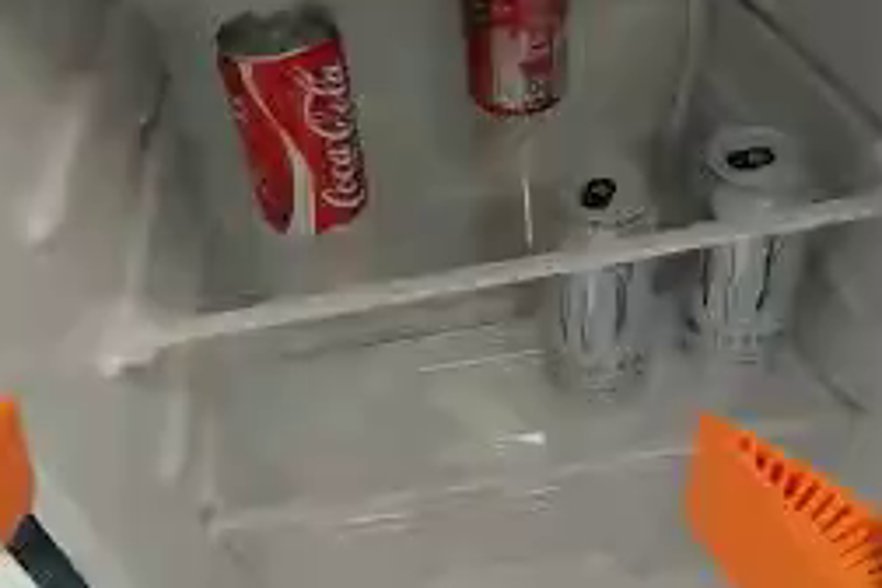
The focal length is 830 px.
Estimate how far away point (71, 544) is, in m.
0.341
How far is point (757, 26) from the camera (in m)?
0.516
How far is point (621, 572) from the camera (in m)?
0.645
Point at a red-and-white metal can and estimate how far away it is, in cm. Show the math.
Position in the image: (292, 124)
Edge pixels: (274, 10), (311, 231)
Size in pixels = sqrt((311 - 274)**2 + (231 - 10)**2) = 224 px
Real size ~ 11.0 cm
Distance from the camera = focal length * real size / size in pixels = 830 * 11.0 / 224 = 40.8 cm
